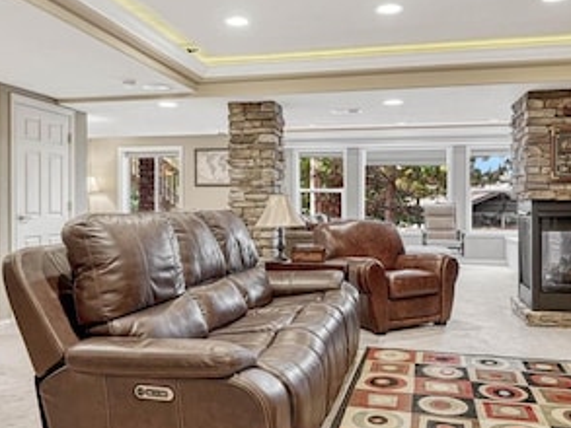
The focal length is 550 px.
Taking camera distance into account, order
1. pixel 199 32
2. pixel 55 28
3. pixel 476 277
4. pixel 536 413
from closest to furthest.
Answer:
pixel 536 413 < pixel 55 28 < pixel 199 32 < pixel 476 277

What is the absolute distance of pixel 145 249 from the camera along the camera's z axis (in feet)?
7.71

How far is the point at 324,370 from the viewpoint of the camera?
237 centimetres

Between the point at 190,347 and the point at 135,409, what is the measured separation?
290 millimetres

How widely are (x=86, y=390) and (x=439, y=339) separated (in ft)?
10.2

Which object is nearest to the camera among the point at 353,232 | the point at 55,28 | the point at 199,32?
the point at 55,28

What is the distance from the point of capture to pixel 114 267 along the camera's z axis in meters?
2.14

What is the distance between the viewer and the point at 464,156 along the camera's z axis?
9.55m

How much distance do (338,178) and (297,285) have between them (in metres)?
6.52

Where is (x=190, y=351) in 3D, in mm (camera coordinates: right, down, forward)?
(-306, 439, 1754)

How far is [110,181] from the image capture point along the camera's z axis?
9.66m

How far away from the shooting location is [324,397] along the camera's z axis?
238cm

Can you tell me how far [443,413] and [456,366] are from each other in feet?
2.83

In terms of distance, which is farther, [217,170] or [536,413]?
[217,170]

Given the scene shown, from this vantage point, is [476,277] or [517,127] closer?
[517,127]

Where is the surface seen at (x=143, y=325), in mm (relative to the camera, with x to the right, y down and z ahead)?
(-534, 421, 2057)

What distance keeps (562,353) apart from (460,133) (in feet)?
18.8

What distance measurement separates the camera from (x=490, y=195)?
31.7 ft

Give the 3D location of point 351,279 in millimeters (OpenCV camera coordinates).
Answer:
(528, 524, 4417)

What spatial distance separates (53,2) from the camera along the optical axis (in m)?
3.21

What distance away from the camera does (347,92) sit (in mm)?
5137

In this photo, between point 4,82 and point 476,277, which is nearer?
point 4,82

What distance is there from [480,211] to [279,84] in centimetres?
582
